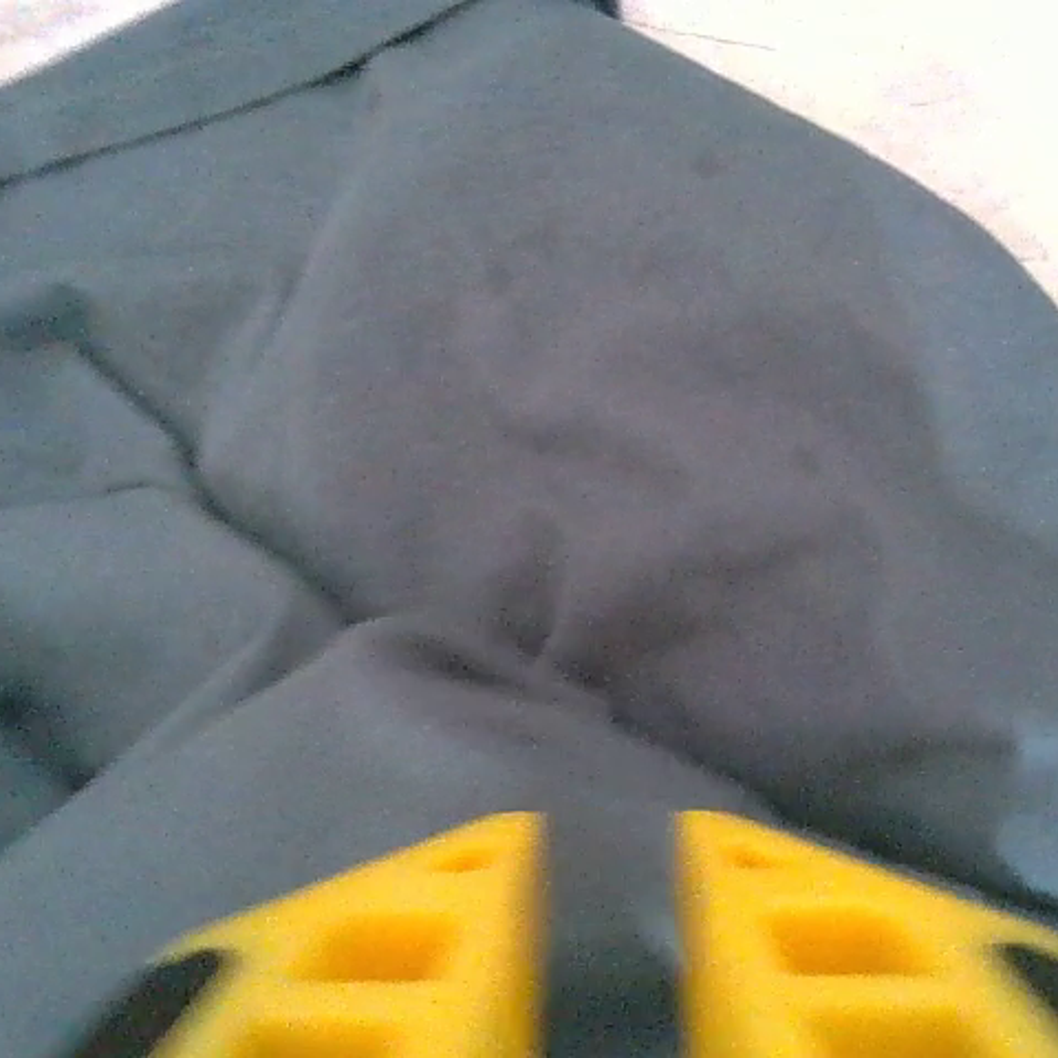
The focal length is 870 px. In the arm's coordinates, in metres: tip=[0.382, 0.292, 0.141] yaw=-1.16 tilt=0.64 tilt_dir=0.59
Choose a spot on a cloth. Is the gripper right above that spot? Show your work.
Cloth: at (444, 417)
Spot straight below the gripper: (669, 762)
Offset right in the picture ≈ -0.058 m
Offset up in the picture ≈ 0.090 m
Picture right, in the arm's axes = (cos(yaw), sin(yaw)) = (cos(-1.16), sin(-1.16)) = (0.399, -0.917)
Picture up, in the arm's axes = (-sin(yaw), cos(yaw)) = (0.917, 0.399)
Move = offset right × picture right + offset up × picture up = -0.058 × (0.399, -0.917) + 0.090 × (0.917, 0.399) = (0.059, 0.089) m
Target = tip + move = (0.382, 0.292) + (0.059, 0.089) = (0.441, 0.381) m
Length of the move = √(0.059² + 0.089²) = 0.107 m
Lined up (within 0.02 m)? 0.107 ≥ 0.02, so no
